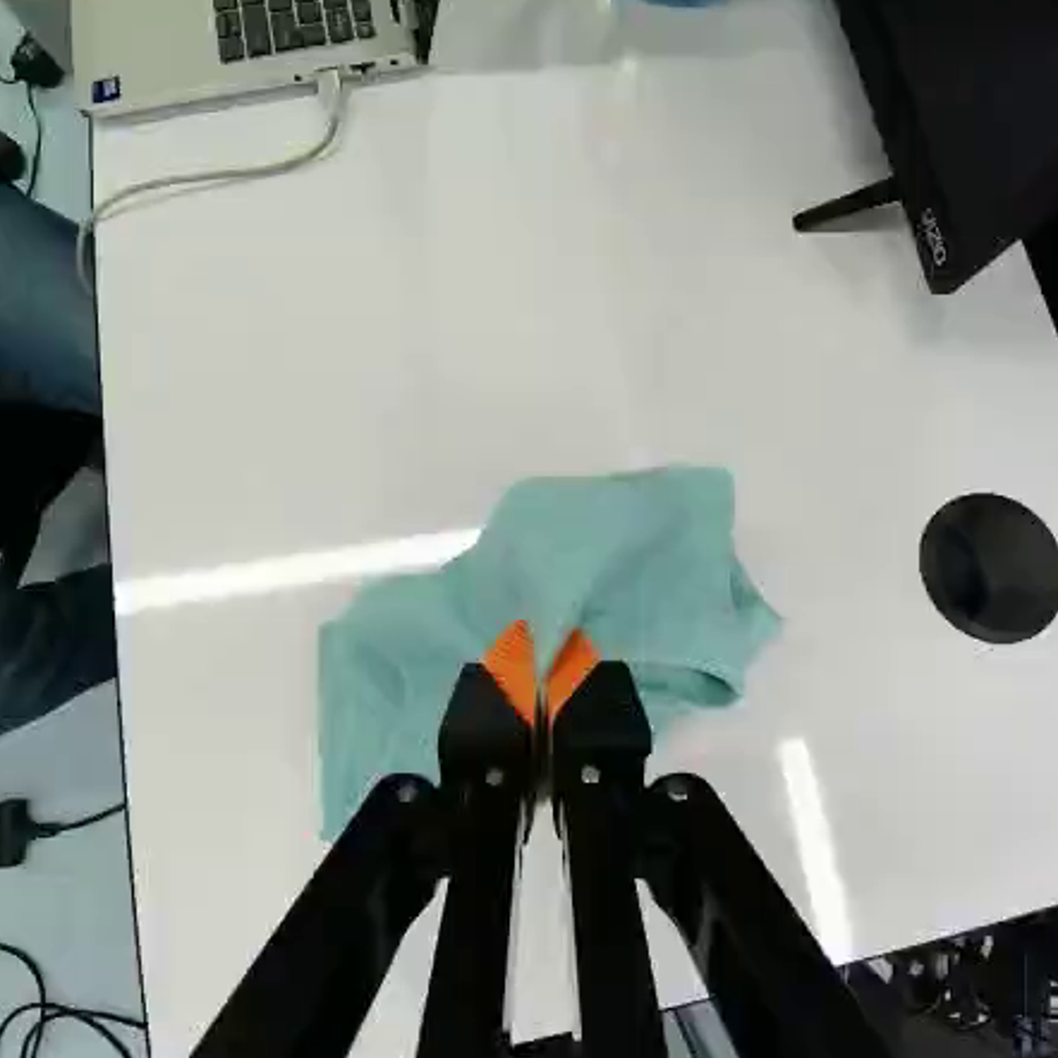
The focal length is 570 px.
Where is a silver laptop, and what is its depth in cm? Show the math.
Pixel: (175, 27)
Edge pixels: (73, 32), (412, 32)
Size in pixels = 412 − 73 = 339 px
Actual size ≈ 22.6 cm
Depth = focal length × actual size / size in pixels = 570 × 22.6 / 339 = 38.0 cm
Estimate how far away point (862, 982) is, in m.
0.855
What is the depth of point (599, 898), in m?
0.101
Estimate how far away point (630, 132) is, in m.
0.383
